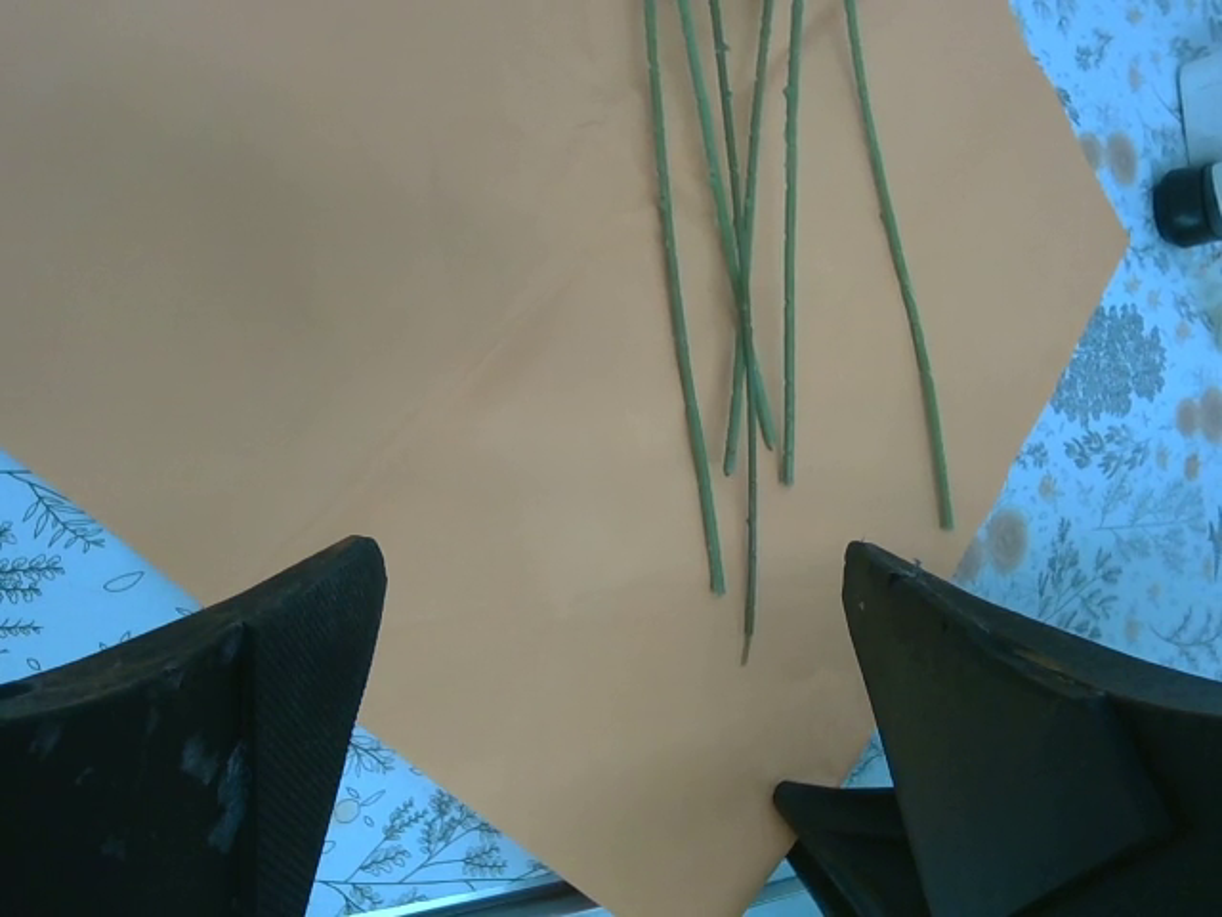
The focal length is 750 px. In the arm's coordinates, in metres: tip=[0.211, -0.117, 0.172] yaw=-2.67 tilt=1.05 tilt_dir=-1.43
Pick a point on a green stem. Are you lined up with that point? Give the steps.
Green stem: pixel (791, 153)
Going straight down, the gripper lands at: (407, 541)
Offset right in the picture: about 0.190 m
Offset up in the picture: about 0.199 m
Picture right, in the arm's axes = (cos(yaw), sin(yaw)) = (cos(-2.67), sin(-2.67)) = (-0.891, -0.454)
Picture up, in the arm's axes = (-sin(yaw), cos(yaw)) = (0.454, -0.891)
Move = offset right * picture right + offset up * picture up = 0.190 * (-0.891, -0.454) + 0.199 * (0.454, -0.891) = (-0.079, -0.264) m
Target = tip + move = (0.211, -0.117) + (-0.079, -0.264) = (0.132, -0.381) m
Distance to move = sqrt((-0.079)^2 + (-0.264)^2) = 0.276 m
Lined up (within 0.02 m)? 0.276 >= 0.02, so no
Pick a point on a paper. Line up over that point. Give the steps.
Paper: pixel (333, 249)
Going straight down, the gripper lands at: (407, 541)
Offset right in the picture: about -0.032 m
Offset up in the picture: about 0.109 m
Picture right, in the arm's axes = (cos(yaw), sin(yaw)) = (cos(-2.67), sin(-2.67)) = (-0.891, -0.454)
Picture up, in the arm's axes = (-sin(yaw), cos(yaw)) = (0.454, -0.891)
Move = offset right * picture right + offset up * picture up = -0.032 * (-0.891, -0.454) + 0.109 * (0.454, -0.891) = (0.078, -0.083) m
Target = tip + move = (0.211, -0.117) + (0.078, -0.083) = (0.289, -0.200) m
Distance to move = sqrt(0.078^2 + (-0.083)^2) = 0.114 m
Lined up before moving (within 0.02 m)? 0.114 >= 0.02, so no
